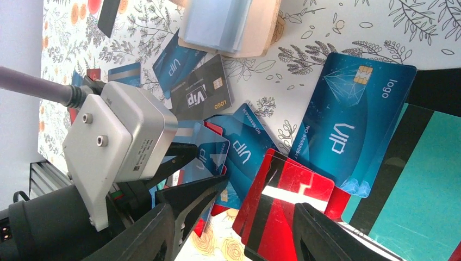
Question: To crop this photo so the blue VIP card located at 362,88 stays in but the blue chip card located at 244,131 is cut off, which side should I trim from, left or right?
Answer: left

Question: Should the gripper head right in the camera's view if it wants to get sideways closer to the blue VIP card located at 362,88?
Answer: yes

